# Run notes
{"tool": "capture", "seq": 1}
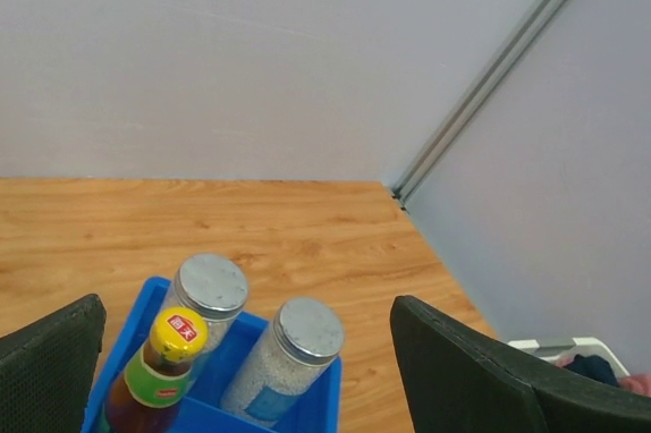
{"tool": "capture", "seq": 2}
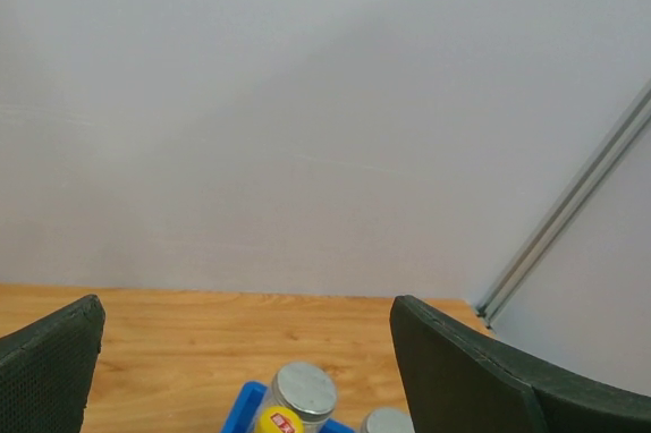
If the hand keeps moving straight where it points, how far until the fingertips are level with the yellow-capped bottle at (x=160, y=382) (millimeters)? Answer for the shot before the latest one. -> 43 mm along the approach axis.
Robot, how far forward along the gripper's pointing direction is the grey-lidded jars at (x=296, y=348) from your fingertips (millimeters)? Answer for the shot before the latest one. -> About 92 mm along the axis.
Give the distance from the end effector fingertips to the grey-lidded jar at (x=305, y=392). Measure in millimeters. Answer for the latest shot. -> About 296 mm.
